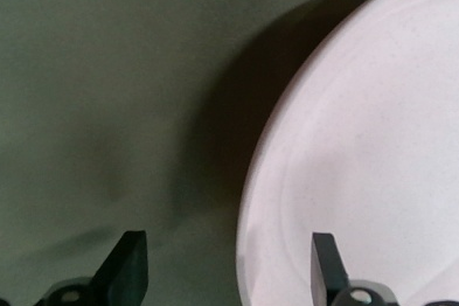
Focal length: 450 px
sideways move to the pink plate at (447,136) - 9.6cm to the right
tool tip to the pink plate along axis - 4.2cm
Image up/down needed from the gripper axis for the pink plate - up
